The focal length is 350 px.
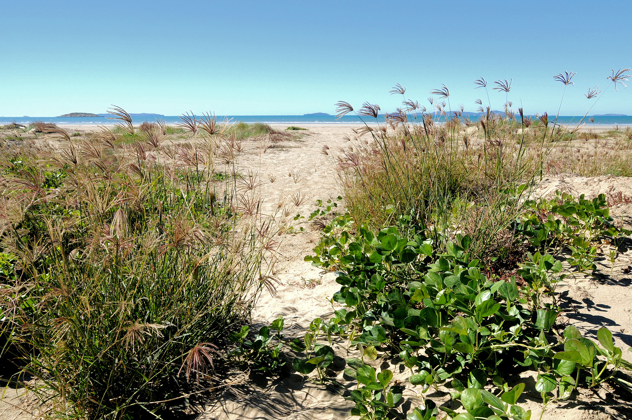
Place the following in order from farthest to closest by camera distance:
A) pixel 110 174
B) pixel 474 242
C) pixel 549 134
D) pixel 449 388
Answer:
pixel 549 134 → pixel 474 242 → pixel 110 174 → pixel 449 388

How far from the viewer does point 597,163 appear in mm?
7301

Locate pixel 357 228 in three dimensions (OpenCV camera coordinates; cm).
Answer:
(44, 19, 364)

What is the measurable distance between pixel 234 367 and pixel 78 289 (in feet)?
3.02

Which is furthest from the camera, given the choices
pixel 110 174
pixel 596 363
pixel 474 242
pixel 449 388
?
pixel 474 242

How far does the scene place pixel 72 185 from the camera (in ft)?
5.93

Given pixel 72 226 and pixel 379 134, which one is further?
pixel 379 134

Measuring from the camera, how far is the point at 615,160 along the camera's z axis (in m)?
6.96

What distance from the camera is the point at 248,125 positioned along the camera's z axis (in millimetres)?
20766

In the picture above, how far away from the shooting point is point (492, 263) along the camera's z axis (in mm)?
2582

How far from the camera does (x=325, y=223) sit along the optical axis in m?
4.90

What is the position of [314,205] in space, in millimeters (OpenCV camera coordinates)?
(-29, -68, 5777)

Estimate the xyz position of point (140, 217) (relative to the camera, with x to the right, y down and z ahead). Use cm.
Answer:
(-116, 5, 228)

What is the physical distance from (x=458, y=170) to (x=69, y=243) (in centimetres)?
422

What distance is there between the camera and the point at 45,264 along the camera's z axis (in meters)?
2.27

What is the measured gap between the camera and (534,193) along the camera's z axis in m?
4.31

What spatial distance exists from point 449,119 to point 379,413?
3.93 meters

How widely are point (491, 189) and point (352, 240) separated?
1.44 meters

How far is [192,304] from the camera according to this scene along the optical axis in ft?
5.77

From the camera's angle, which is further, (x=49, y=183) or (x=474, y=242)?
(x=49, y=183)

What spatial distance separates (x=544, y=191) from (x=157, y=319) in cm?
469

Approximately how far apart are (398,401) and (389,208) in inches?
64.7

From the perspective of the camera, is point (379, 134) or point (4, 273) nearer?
point (4, 273)
